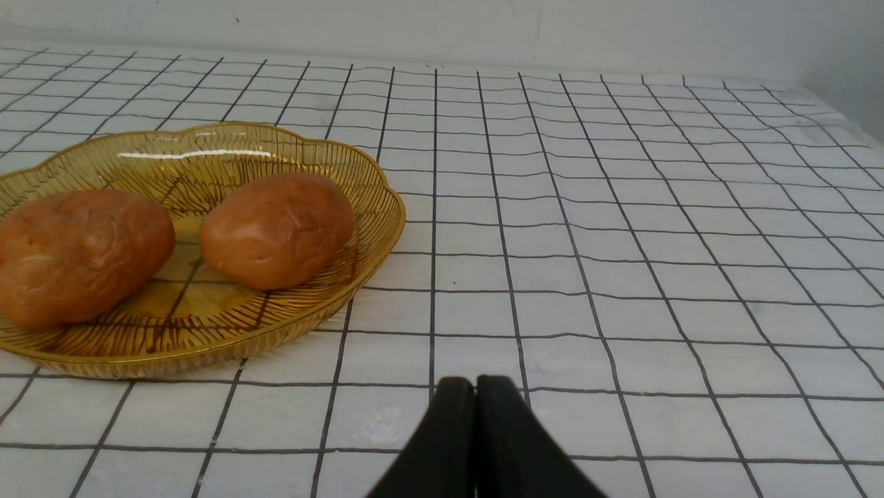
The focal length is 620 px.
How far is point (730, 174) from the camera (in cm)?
52.8
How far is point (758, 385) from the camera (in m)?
0.33
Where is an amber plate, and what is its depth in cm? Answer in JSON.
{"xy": [197, 322], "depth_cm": 34.4}
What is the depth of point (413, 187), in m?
0.49
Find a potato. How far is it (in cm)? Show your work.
Pixel: (277, 229)
Endpoints: (226, 277), (331, 180)
Size in the image = sqrt((331 - 226)**2 + (277 - 180)**2) = 143 px
True size ~ 8.0 cm
Distance from the camera = focal length * true size / size in the image = 620 * 8.0 / 143 = 34.7 cm
